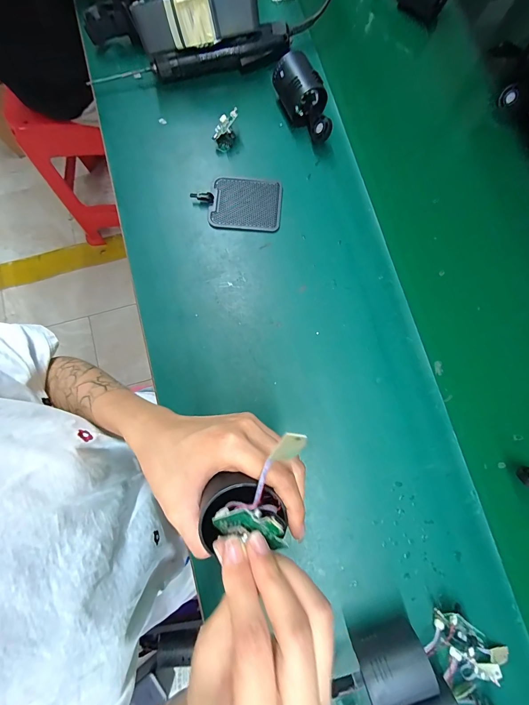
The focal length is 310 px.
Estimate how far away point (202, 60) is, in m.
0.43
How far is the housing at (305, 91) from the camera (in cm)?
43.3
